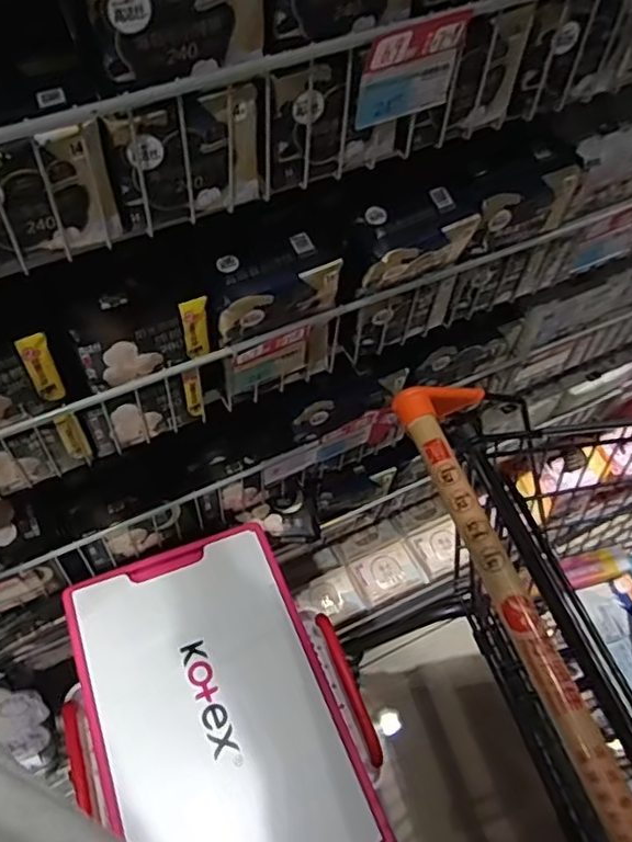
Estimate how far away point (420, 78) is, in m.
0.462
